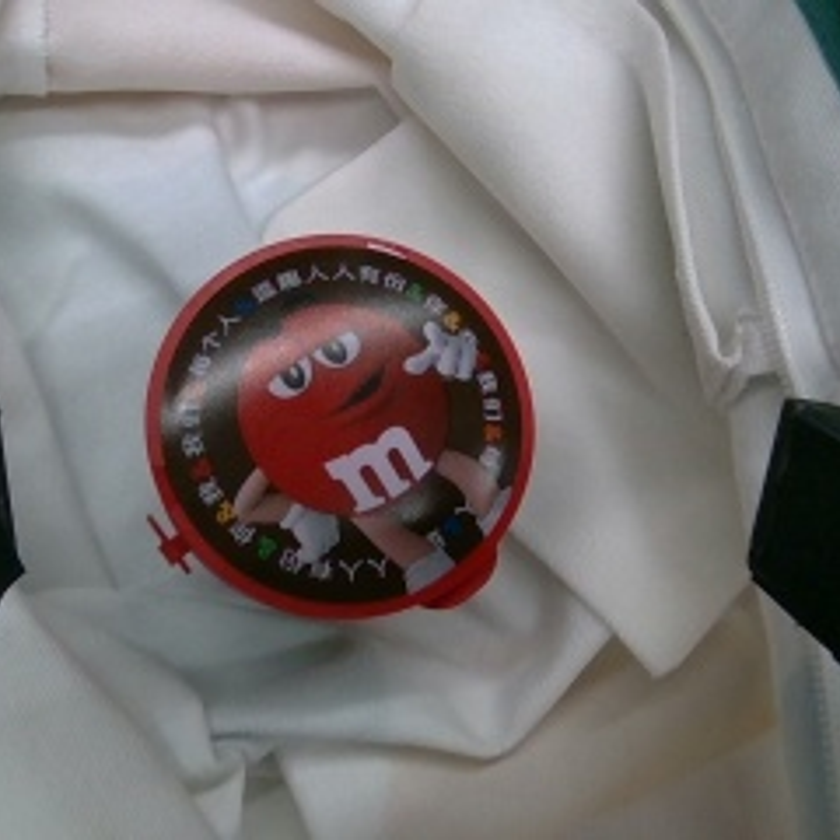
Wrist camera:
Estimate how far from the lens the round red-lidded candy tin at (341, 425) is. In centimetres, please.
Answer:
12.2 centimetres.
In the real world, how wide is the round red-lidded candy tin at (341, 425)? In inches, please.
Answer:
2.5 inches.
